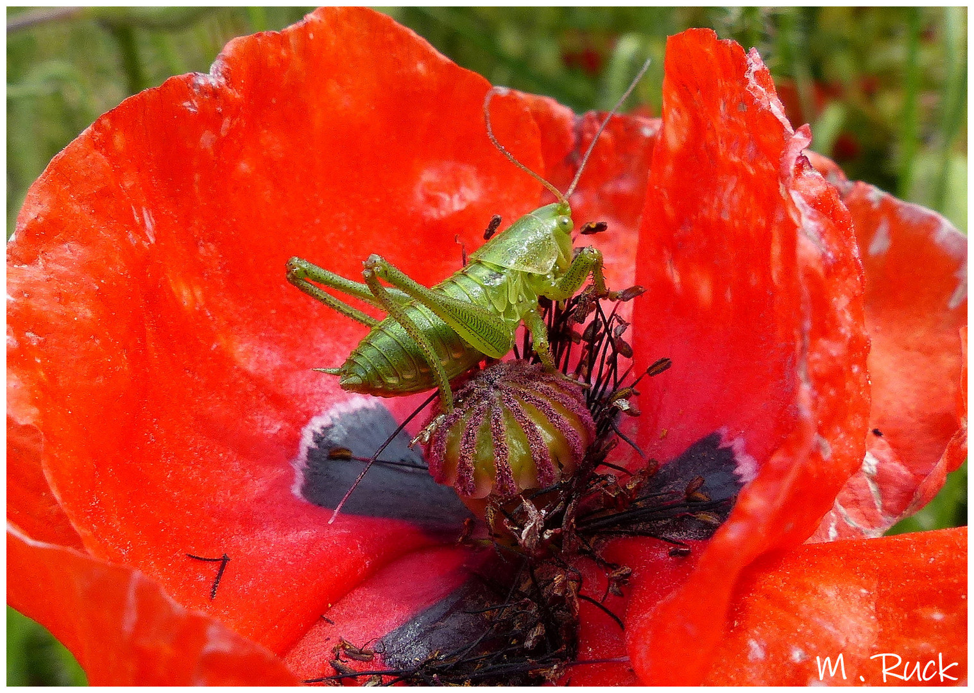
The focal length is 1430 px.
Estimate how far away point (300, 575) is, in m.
0.10
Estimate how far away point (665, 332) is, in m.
0.11
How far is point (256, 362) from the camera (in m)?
0.11
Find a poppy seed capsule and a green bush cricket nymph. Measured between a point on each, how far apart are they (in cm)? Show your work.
Poppy seed capsule: pixel (511, 433), depth ≈ 9.7 cm
Green bush cricket nymph: pixel (462, 298), depth ≈ 10.5 cm
Difference across the image ≈ 1.0 cm
Depth difference = 10.5 − 9.7 = 0.8 cm
Straight-line distance = √(difference across the image² + depth difference²) = √(1.0² + 0.8²) = 1.3 cm
